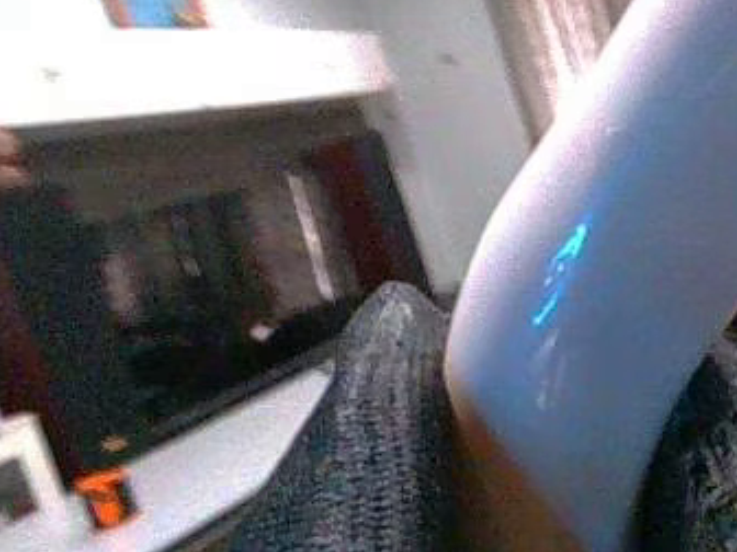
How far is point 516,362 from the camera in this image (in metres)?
0.072

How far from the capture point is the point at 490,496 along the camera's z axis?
0.075 meters

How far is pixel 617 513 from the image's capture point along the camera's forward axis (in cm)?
7.2

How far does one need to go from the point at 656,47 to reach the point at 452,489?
0.039 m

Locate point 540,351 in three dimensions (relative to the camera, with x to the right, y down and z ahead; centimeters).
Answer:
(1.4, 0.6, 7.1)

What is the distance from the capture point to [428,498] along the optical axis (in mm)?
63

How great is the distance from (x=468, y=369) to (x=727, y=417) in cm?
2.1

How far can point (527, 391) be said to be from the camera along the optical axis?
0.235 ft

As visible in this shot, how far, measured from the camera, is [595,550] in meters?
0.074

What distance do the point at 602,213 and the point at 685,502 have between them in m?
0.023

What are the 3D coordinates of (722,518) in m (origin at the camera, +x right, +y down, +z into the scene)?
(0.025, 0.017, 0.060)

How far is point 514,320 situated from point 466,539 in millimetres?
21

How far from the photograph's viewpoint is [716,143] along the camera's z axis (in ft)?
0.217

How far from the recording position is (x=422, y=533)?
60 mm

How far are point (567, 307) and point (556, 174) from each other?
1.1 cm

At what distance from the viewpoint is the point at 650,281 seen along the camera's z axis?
68 millimetres

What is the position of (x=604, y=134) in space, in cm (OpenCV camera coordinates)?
(1.9, -1.1, 7.0)
